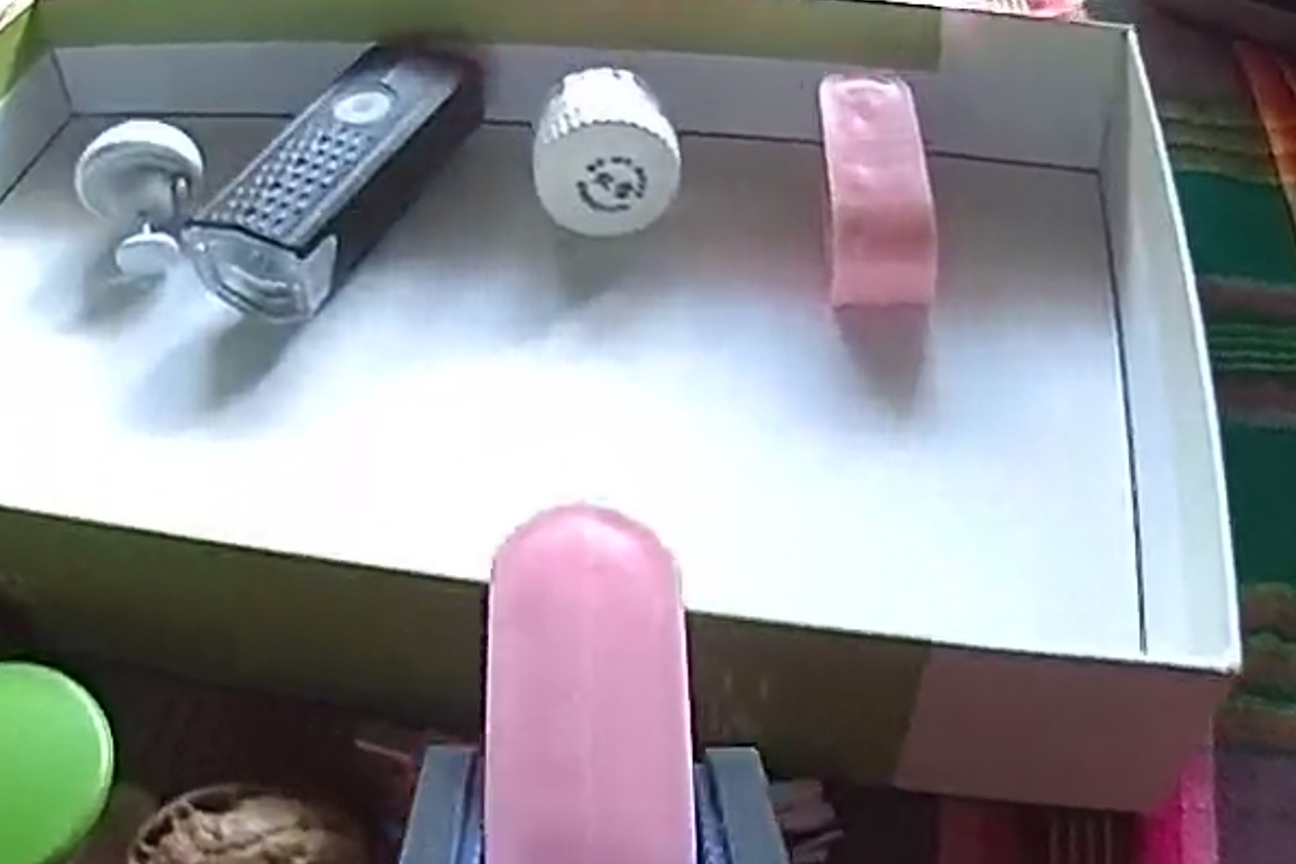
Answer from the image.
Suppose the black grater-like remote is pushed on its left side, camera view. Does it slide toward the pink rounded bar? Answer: yes
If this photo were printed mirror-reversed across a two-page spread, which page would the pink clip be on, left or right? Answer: left
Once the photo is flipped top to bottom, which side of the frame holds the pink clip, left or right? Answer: right
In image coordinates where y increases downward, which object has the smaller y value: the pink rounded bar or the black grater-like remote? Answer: the black grater-like remote
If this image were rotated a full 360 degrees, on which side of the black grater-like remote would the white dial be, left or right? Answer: right
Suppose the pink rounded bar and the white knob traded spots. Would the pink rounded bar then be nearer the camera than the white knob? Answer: no
